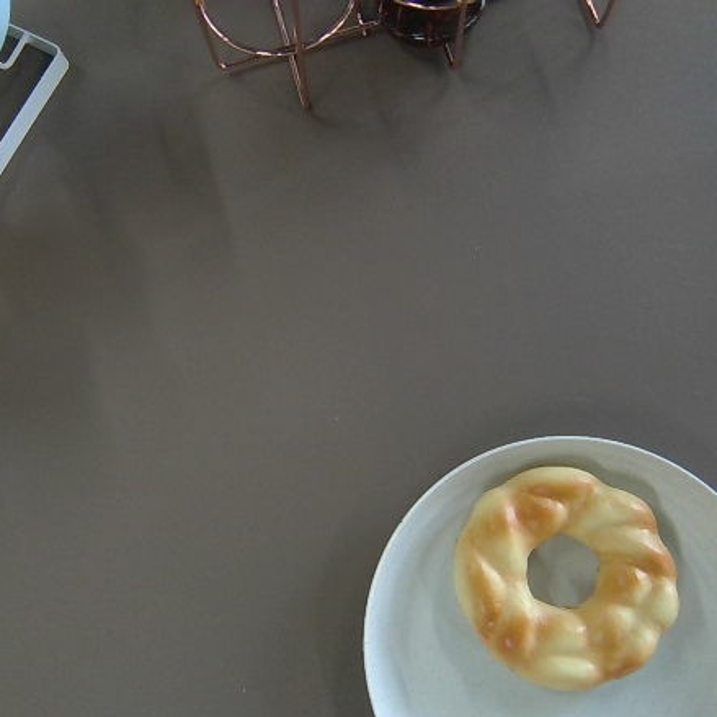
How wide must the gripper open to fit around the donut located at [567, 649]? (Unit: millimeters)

95 mm

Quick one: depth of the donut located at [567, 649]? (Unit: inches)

13.3 in

